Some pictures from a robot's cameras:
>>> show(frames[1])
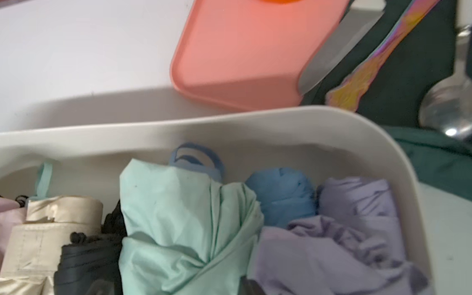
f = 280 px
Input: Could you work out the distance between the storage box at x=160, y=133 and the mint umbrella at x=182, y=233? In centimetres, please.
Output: 8.6 centimeters
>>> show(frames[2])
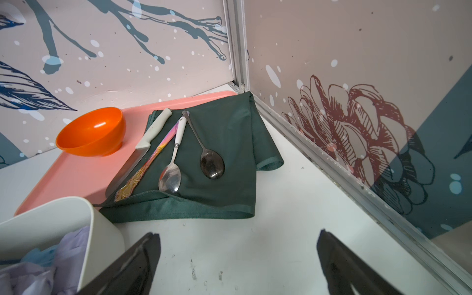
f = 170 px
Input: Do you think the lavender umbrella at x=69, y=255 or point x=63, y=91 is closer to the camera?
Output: The lavender umbrella at x=69, y=255
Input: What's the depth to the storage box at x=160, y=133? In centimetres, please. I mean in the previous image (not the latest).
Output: 21.2 centimeters
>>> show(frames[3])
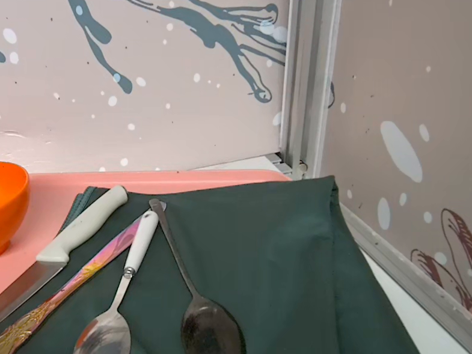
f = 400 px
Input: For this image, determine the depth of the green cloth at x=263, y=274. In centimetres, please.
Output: 29.0 centimeters
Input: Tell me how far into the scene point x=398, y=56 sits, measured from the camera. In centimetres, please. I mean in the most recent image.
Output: 41.0 centimeters
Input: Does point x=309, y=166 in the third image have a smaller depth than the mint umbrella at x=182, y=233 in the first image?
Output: No
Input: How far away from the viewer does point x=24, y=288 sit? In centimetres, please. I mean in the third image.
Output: 28.1 centimeters
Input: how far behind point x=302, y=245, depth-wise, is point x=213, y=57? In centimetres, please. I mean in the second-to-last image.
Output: 29.9 centimeters
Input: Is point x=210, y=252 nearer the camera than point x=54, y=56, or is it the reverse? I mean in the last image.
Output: Point x=210, y=252
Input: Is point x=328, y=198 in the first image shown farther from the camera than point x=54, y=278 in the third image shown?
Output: No
